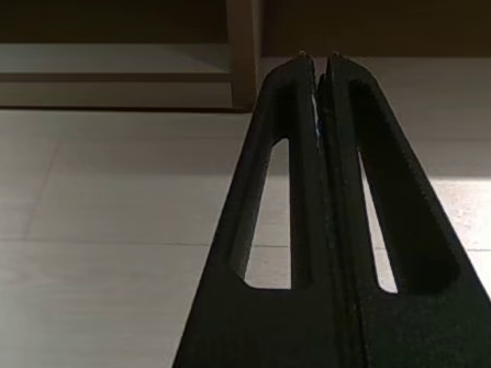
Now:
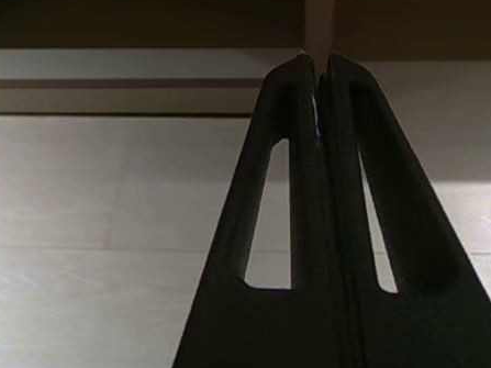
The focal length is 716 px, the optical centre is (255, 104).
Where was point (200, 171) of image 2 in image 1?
[123, 164]
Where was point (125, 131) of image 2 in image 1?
[57, 125]
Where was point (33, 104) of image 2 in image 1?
out of view
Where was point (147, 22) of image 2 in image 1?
[85, 18]
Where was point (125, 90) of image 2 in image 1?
[56, 84]
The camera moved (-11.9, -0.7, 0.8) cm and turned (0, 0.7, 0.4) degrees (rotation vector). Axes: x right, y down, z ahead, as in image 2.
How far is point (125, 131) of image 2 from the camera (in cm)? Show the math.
Same point in image 1: (57, 125)
Lens distortion: small
With the camera's turn undone = (57, 125) rotated by (0, -0.7, -0.4) degrees = (48, 126)
Disparity in x = 48 - 125 = -77 px
Pixels from centre = 48 - 255 = -207 px
Depth = (focal length * move right - pixels from centre * move ahead) / disparity = (716 * (-11.9) - (-207) * 0.8) / (-77) = (-8520.4 - (-165.6)) / (-77) = -8354.8 / (-77) = 108.5 cm
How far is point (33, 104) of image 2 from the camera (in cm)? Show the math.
Same point in image 1: out of view, so can't triangulate
Depth by eye ~ 108.5 cm
